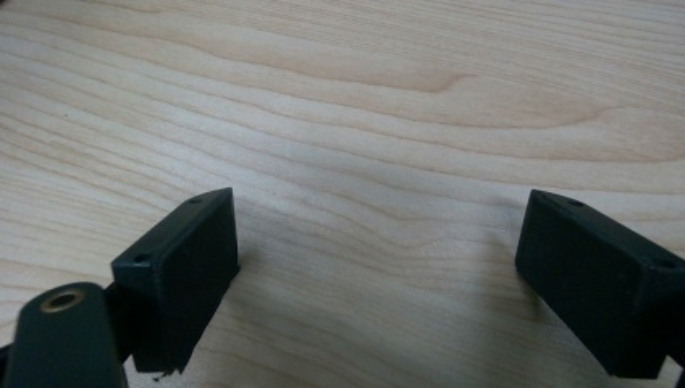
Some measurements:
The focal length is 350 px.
Q1. I'm wondering how far the surface at (x=299, y=212) is from the surface at (x=622, y=290). Measure in centimeters.
A1. ~7.9 centimeters

Q2. How far back from the lens is the surface at (x=401, y=131)? Measure in centimeters.
A2. ~12.2 centimeters

Q3. Compute the norm of the vector from the surface at (x=401, y=131) to the surface at (x=590, y=141). Measure in centimeters.
A3. ~6.4 centimeters

Q4. In this photo, does the surface at (x=668, y=99) lie less than 5 centimeters from the point the shot was taken from? Write 1 for yes and 0 for no.
A4. 0

Q5. What distance separates the surface at (x=622, y=290) from the camera? Measure in centimeters.
A5. ~6.0 centimeters

Q6. From the camera, how far is the surface at (x=590, y=141)? Measure in centimeters.
A6. ~11.9 centimeters

